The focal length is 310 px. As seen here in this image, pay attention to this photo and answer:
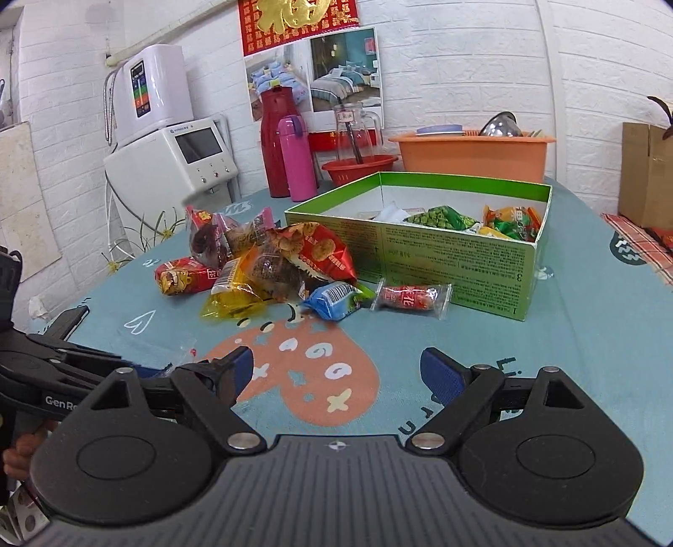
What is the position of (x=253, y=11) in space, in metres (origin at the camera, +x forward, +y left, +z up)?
(0.668, 0.253, 0.780)

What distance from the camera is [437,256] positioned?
254mm

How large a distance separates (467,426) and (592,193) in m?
0.88

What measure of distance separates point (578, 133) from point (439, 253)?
0.69m

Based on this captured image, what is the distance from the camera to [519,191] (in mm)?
356

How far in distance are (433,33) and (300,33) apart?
0.35 meters

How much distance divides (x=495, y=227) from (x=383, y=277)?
0.14 meters

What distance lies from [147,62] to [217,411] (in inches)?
39.94

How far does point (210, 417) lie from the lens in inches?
2.51

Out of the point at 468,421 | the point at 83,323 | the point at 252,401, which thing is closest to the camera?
the point at 468,421

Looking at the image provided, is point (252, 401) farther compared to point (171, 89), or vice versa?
point (171, 89)

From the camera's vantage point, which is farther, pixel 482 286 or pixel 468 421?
pixel 482 286

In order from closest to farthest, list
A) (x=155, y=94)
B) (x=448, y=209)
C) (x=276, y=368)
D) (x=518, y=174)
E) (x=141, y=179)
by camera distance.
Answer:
(x=276, y=368), (x=448, y=209), (x=518, y=174), (x=155, y=94), (x=141, y=179)

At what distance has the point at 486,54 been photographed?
56.3 cm

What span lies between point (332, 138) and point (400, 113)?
0.19 m

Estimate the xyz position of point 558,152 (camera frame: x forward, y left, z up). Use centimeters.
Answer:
(60.4, -55.4, 30.4)

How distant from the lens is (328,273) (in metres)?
0.29

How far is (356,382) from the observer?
20.8cm

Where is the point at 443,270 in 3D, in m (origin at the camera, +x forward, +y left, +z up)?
(0.256, -0.089, 0.003)

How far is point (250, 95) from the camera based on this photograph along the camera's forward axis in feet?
2.64

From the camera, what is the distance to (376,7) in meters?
0.59

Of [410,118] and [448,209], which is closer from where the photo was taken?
[448,209]

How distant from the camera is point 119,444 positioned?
0.147ft
